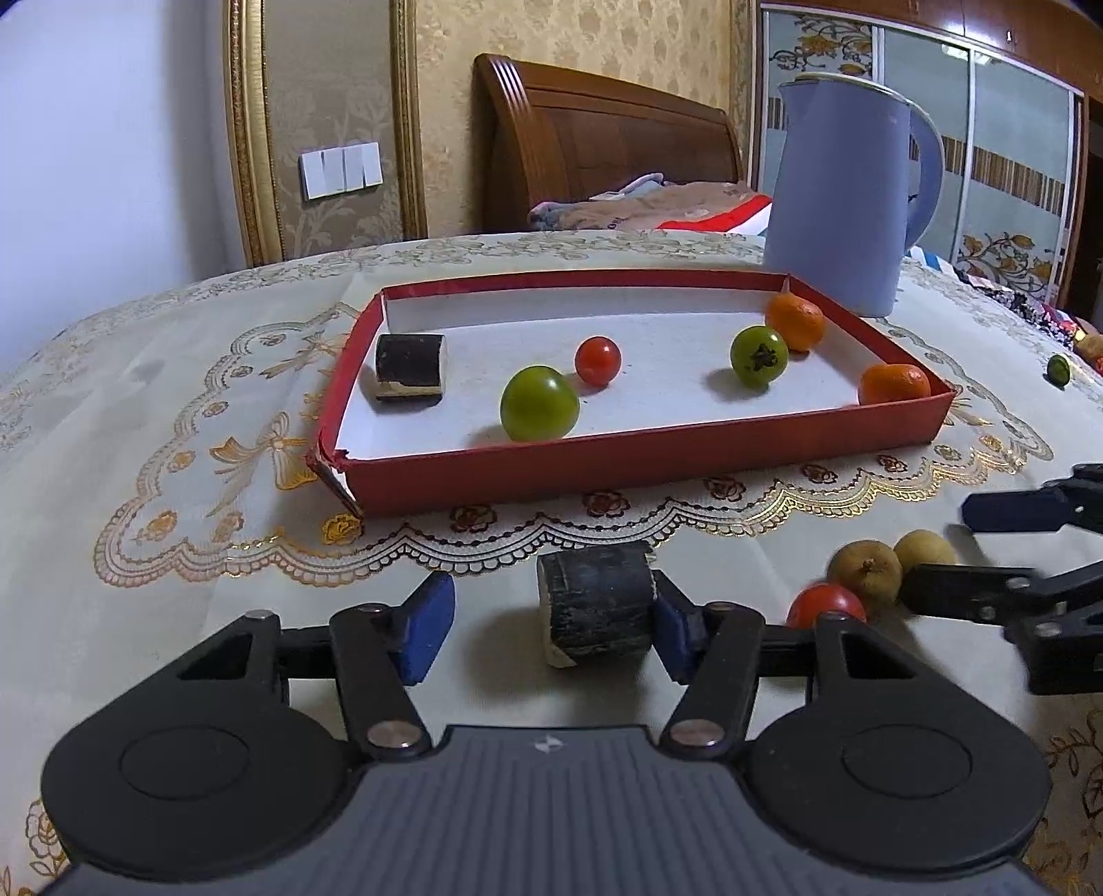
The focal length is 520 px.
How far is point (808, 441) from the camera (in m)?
0.22
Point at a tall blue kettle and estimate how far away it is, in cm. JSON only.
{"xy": [844, 222], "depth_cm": 38.2}
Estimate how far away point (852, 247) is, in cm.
39.0
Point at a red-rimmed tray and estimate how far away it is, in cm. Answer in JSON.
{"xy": [660, 437], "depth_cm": 19.4}
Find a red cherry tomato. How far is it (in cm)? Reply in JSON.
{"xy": [599, 355], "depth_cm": 27.1}
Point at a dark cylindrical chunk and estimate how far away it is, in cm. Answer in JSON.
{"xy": [595, 592], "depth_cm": 12.9}
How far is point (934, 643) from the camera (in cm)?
14.1
